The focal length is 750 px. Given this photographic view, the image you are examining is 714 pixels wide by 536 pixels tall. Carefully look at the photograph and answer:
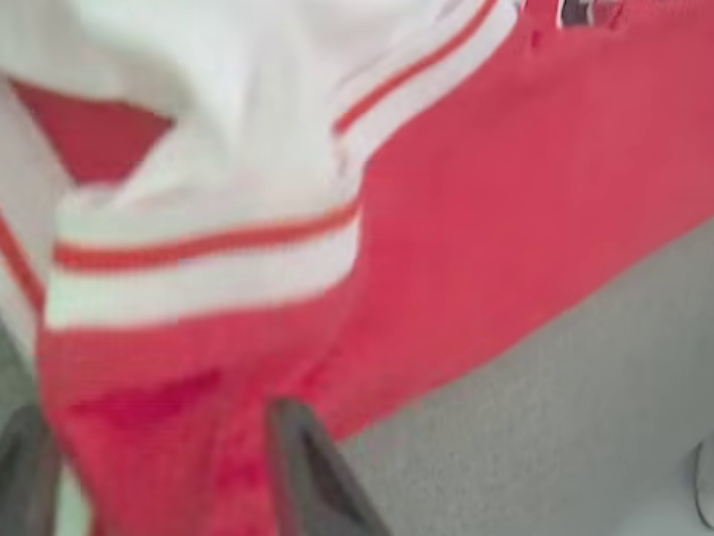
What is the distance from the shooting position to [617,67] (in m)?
0.277

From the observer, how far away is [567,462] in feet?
0.829

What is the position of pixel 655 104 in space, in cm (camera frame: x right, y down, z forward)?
(10.1, -5.7, 29.5)

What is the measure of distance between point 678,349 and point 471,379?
11.6 centimetres

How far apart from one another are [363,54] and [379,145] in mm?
31

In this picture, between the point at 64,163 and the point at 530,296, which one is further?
the point at 530,296

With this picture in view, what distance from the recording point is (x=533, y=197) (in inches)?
9.48

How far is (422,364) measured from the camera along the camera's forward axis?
20.3cm

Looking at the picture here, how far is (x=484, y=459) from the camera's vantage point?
0.226m

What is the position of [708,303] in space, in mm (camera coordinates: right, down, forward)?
(132, 14, 325)

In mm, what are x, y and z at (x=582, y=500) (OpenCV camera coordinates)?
(69, 74, 256)

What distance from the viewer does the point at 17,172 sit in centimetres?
12.8

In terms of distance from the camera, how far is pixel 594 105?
26.7cm

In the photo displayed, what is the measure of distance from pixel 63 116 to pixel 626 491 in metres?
0.225

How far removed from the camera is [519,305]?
235 mm

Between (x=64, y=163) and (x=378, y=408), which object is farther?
(x=378, y=408)

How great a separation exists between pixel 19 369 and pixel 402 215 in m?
0.106

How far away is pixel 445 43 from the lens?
0.604ft

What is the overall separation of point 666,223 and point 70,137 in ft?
0.744

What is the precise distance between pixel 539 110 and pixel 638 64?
0.062 metres
